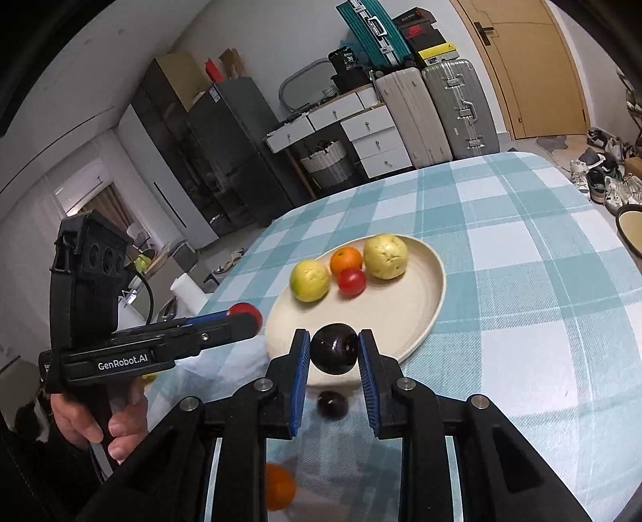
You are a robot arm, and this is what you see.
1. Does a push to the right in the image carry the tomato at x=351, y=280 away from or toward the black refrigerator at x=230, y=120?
away from
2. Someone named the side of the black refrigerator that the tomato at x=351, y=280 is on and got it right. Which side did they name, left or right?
right
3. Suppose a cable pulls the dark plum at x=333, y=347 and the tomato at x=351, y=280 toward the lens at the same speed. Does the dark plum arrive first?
yes
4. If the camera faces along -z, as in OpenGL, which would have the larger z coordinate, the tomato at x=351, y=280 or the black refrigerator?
the tomato
